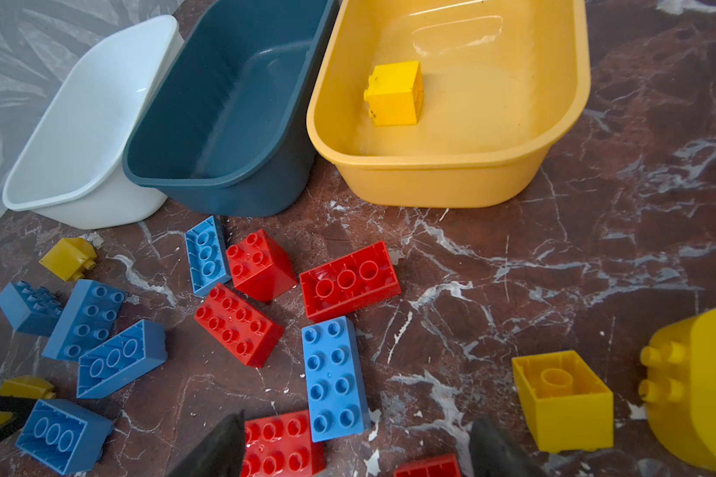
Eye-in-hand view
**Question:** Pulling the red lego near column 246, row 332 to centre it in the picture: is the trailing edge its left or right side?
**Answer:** left

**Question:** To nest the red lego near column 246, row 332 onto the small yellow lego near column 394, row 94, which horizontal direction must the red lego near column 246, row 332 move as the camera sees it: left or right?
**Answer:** right

